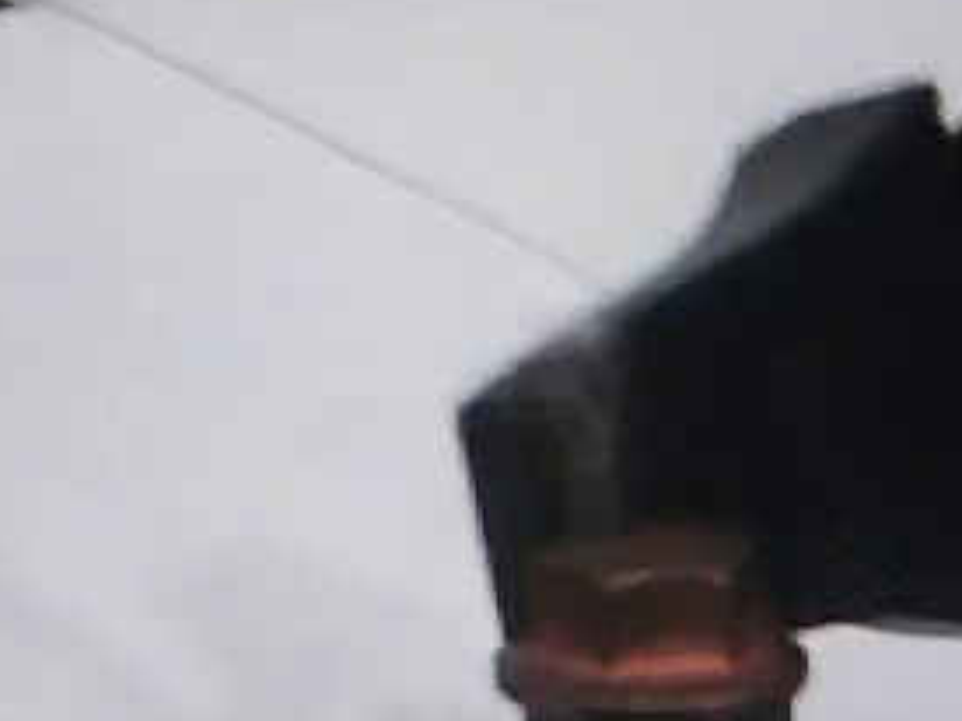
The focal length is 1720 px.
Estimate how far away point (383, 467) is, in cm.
55.0
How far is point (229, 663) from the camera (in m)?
0.473
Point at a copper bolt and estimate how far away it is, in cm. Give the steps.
Location: (648, 621)
Edge pixels: (532, 624), (777, 619)
Span in the image = sqrt((777 - 532)^2 + (624 - 619)^2) = 245 px
Physical span: about 1.6 cm
Distance from the camera = focal length * physical span / span in the image = 1720 * 1.6 / 245 = 11.2 cm
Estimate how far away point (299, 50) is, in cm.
65.9
